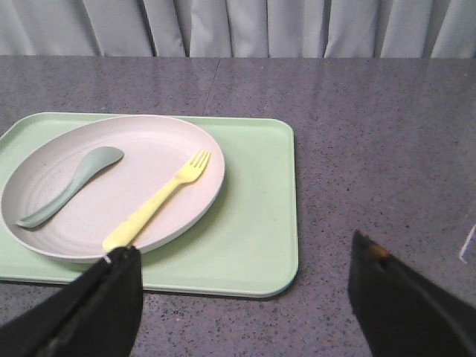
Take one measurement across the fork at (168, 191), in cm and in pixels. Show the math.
True size ≈ 15.8 cm
Edges: (107, 250), (210, 152)
Apparent size = √((210 − 107)² + (250 − 152)²) = 142 px
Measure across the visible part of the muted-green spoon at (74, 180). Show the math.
True size ≈ 13.9 cm
Edges: (20, 226), (114, 147)
Apparent size = √((114 − 20)² + (226 − 147)²) = 123 px
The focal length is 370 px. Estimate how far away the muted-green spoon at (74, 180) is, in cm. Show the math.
Depth = focal length × true size / apparent size = 370 × 13.9 / 123 = 41.8 cm
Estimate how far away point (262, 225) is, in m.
0.363
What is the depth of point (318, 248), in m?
0.343
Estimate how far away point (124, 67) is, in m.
0.673
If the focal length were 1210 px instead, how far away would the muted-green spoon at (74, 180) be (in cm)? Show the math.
Depth = focal length × true size / apparent size = 1210 × 13.9 / 123 = 136.7 cm
